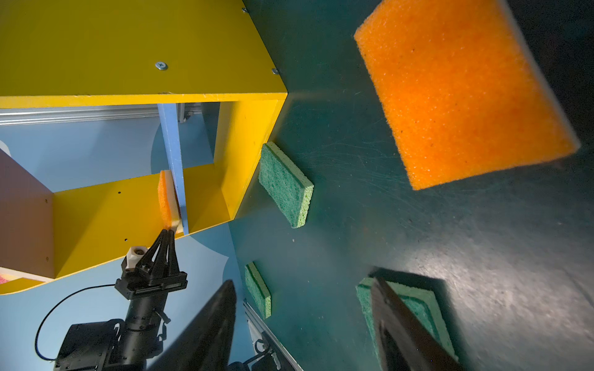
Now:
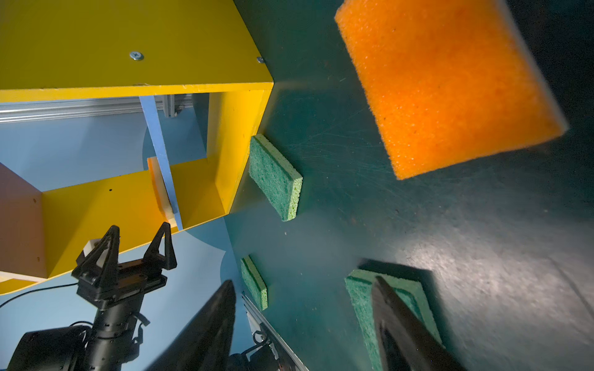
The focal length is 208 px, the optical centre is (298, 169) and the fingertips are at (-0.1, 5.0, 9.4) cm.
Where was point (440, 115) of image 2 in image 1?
[456, 130]
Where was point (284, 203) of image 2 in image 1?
[294, 210]
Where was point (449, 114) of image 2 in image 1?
[466, 130]
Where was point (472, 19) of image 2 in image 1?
[489, 44]
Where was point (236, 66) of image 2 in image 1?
[253, 78]
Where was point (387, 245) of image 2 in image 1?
[399, 253]
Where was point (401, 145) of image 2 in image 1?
[417, 157]
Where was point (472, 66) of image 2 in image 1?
[489, 87]
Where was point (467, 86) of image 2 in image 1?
[483, 104]
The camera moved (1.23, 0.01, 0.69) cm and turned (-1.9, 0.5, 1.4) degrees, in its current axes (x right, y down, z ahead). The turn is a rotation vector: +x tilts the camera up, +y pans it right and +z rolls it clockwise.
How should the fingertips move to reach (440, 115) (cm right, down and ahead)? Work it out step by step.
In image 1: (456, 130)
Lens distortion: small
Without the rotation = (456, 130) rotated by (1.9, -0.5, -1.4) degrees = (453, 119)
Disparity in x = 453 − 440 = 13 px
Pixels from centre = 453 − 298 = 155 px
Depth = (focal length × move right − pixels from centre × move ahead) / disparity = (208 × 1.23 − 155 × 0.69) / 13 = (255.84 − 106.95) / 13 = 148.89 / 13 = 11.5 cm
Right of the camera ≈ 7.8 cm
Down from the camera ≈ -2.8 cm
Offset = (right, down, depth) − fingertips = (7.8, -2.8, 11.5) − (-0.1, 5.0, 9.4) = (7.9, -7.8, 2.1) cm
Would the fingertips close on that exact spot? no
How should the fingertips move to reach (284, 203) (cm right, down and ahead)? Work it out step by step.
In image 1: (294, 210)
Lens distortion: small
Without the rotation = (294, 210) rotated by (1.9, -0.5, -1.4) degrees = (293, 203)
Disparity in x = 293 − 284 = 9 px, too small to triangulate
Depth by eye ≈ 27.4 cm
Right of the camera ≈ -1.9 cm
Down from the camera ≈ 4.2 cm
Offset = (right, down, depth) − fingertips = (-1.9, 4.2, 27.4) − (-0.1, 5.0, 9.4) = (-1.8, -0.8, 18.0) cm
Would the fingertips close on that exact spot? no
